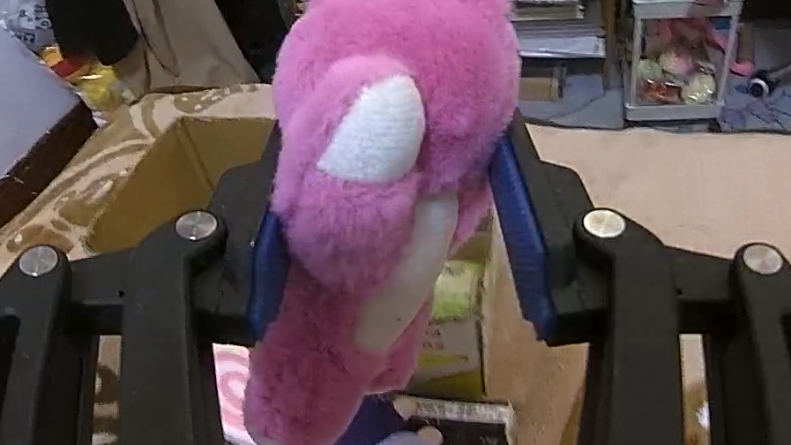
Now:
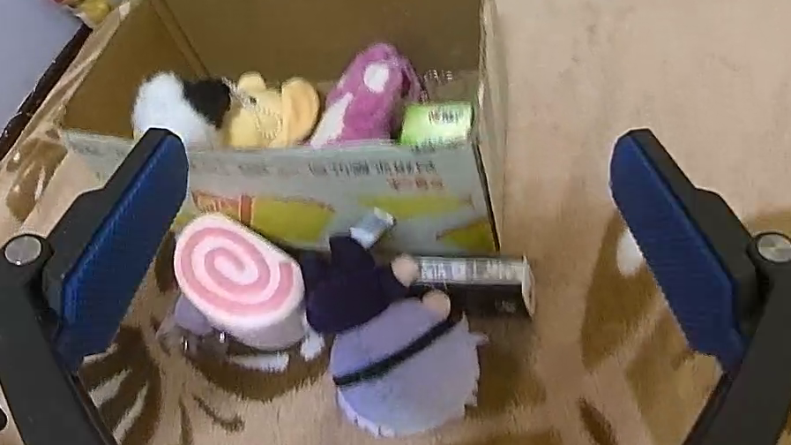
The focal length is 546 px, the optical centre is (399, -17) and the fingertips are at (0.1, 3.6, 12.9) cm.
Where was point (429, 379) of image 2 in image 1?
out of view
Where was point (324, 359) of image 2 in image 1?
out of view
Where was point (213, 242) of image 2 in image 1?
[229, 366]
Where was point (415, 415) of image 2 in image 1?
out of view
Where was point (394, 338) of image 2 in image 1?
out of view
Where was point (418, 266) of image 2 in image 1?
[416, 404]
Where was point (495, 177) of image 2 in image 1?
[489, 335]
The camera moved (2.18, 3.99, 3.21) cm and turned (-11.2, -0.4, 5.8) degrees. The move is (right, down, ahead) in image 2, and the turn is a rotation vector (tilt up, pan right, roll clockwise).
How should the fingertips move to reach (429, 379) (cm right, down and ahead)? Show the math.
In image 1: out of view, so can't triangulate
Estimated depth ≈ 19.3 cm
Right of the camera ≈ 1.3 cm
Down from the camera ≈ 17.3 cm
Offset = (right, down, depth) − fingertips = (1.3, 17.3, 19.3) − (0.1, 3.6, 12.9) = (1.2, 13.7, 6.4) cm
Would closing now pinch that exact spot? no
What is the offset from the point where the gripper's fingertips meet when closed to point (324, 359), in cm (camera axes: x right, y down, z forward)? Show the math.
In image 1: out of view, so can't triangulate
Estimated depth ≈ 23.8 cm
Right of the camera ≈ -4.0 cm
Down from the camera ≈ 20.0 cm
Offset = (right, down, depth) − fingertips = (-4.0, 20.0, 23.8) − (0.1, 3.6, 12.9) = (-4.1, 16.4, 10.9) cm
Would closing now pinch that exact spot? no
